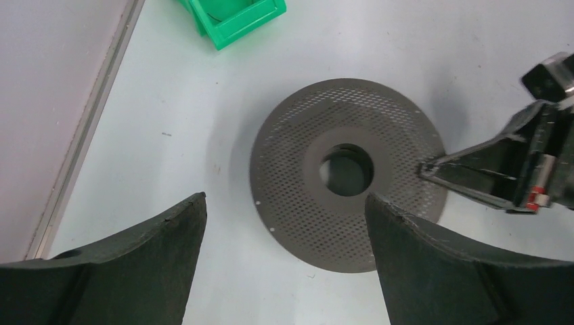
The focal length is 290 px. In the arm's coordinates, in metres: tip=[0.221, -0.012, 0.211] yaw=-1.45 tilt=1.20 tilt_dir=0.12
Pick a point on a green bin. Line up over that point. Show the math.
Green bin: at (237, 17)
Spot straight below the gripper: (285, 229)
Error right in the picture ≈ -0.065 m
Error up in the picture ≈ 0.280 m
Picture right, in the arm's axes = (cos(yaw), sin(yaw)) = (cos(-1.45), sin(-1.45)) = (0.121, -0.993)
Picture up, in the arm's axes = (-sin(yaw), cos(yaw)) = (0.993, 0.121)
Move = error right × picture right + error up × picture up = -0.065 × (0.121, -0.993) + 0.280 × (0.993, 0.121) = (0.270, 0.098) m
New position = tip + move = (0.221, -0.012) + (0.270, 0.098) = (0.491, 0.086) m
Distance to move = √(0.270² + 0.098²) = 0.287 m
Lined up before the move (within 0.02 m)? 0.287 ≥ 0.02, so no
